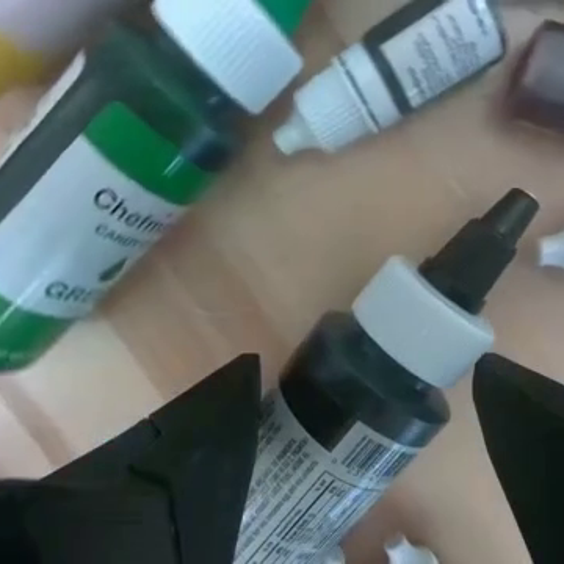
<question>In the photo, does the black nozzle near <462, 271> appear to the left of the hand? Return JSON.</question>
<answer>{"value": false}</answer>
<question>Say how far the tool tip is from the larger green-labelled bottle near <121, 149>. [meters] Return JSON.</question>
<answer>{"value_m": 0.065}</answer>
